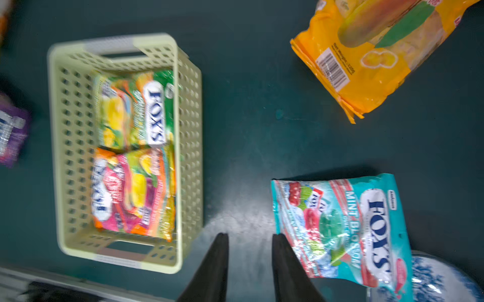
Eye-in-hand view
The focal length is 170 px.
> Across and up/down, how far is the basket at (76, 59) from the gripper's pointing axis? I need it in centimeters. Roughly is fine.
Left by 27 cm / up by 9 cm.
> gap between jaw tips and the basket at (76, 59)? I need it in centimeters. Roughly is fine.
~36 cm.
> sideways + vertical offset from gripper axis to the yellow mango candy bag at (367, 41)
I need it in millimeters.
Right by 146 mm / up by 104 mm.
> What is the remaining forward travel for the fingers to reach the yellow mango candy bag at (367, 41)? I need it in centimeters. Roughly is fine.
~18 cm.
